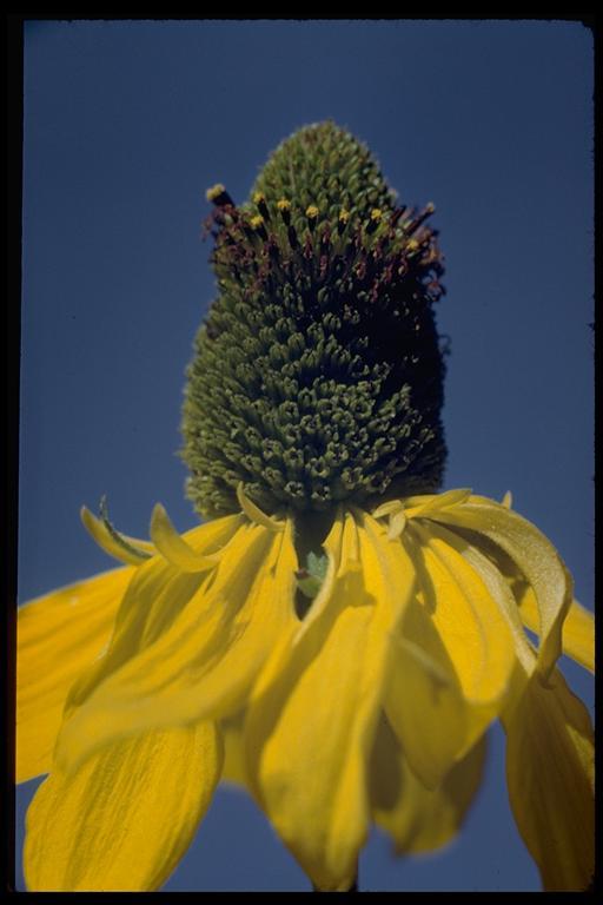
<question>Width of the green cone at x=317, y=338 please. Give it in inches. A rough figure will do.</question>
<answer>About 1 inch.</answer>
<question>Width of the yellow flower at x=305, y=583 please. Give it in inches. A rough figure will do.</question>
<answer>About 3 inches.</answer>
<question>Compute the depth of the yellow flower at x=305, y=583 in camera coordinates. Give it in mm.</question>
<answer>144 millimetres from the camera.</answer>
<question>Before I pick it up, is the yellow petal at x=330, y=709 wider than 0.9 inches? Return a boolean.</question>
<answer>false</answer>
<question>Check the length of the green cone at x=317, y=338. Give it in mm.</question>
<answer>45 millimetres, roughly.</answer>
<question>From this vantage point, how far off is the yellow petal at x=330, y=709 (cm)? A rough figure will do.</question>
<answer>Depth: 13 centimetres.</answer>
